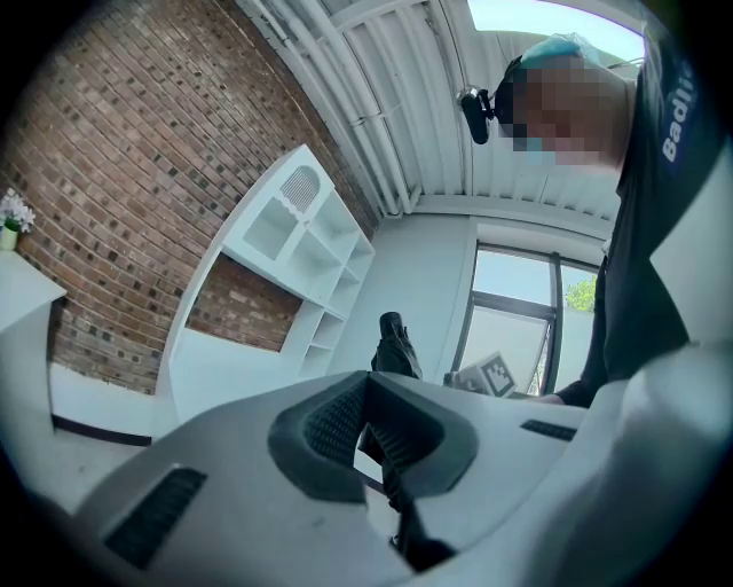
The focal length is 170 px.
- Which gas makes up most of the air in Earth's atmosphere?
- Nitrogen makes up most of Earth's atmosphere.
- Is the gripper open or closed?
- The gripper looks closed, with the tips of its jaws meeting.
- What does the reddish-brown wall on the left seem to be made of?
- Brick
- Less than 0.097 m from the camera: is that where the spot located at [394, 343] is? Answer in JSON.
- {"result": false}
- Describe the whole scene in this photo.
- A wide-angle view looks past a gripper with dark textured jaws into a bright room with a brick wall, white shelving and a white ceiling with exposed pipes. A person in a dark top stands on the right with a device mounted at their head, and their face is blurred out. Large windows behind them let in daylight.
